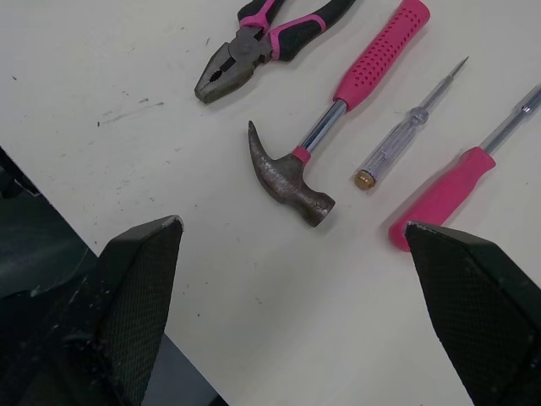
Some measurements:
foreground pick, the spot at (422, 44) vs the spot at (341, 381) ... the spot at (341, 381)
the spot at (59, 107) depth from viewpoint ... 8.3 inches
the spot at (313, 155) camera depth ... 8.5 inches
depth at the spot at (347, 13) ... 9.4 inches
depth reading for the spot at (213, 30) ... 9.0 inches
